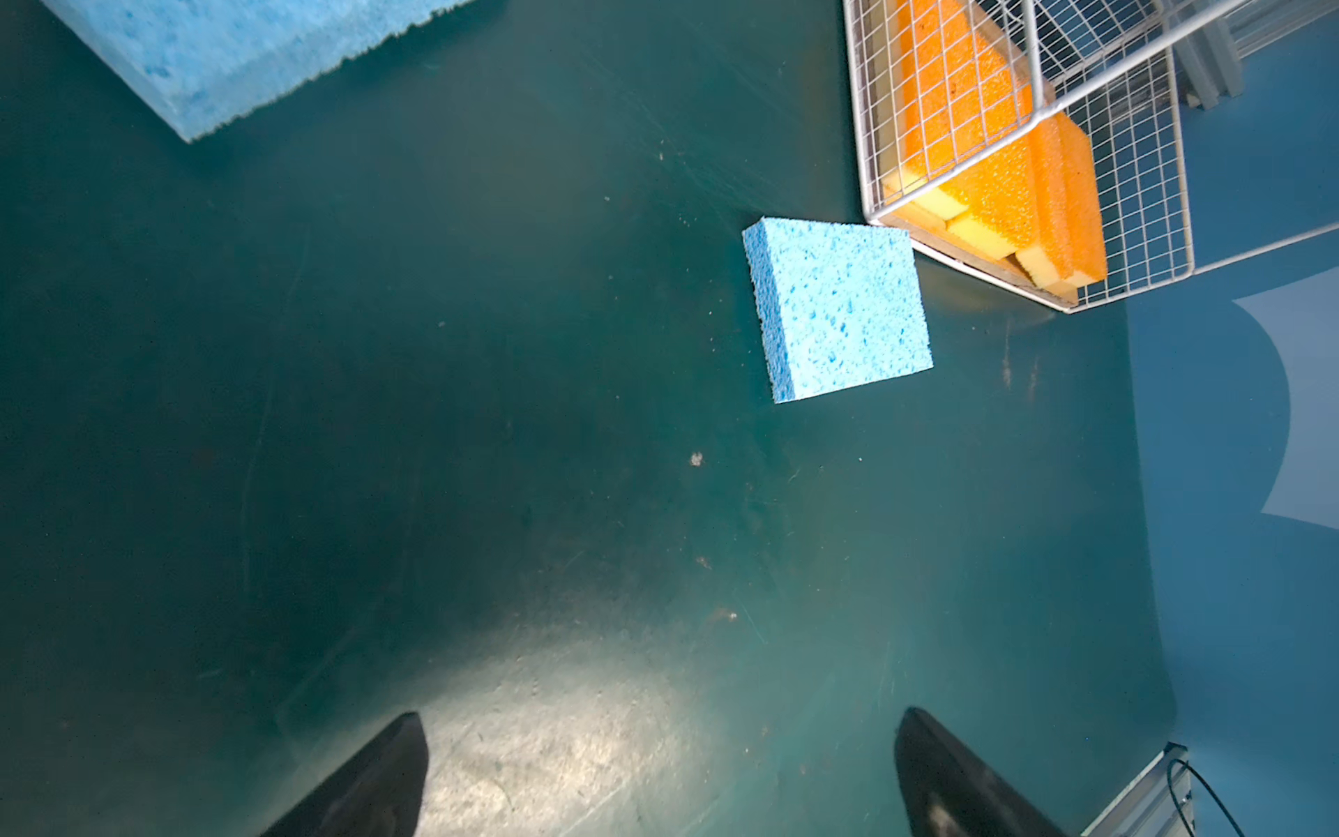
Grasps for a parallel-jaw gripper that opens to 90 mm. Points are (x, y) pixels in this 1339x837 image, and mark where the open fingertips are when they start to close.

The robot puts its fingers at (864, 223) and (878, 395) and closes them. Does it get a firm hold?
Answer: No

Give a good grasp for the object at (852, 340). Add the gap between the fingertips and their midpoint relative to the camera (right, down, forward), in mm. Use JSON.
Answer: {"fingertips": [[807, 215], [847, 404]], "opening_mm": 89, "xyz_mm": [83, -68, 233]}

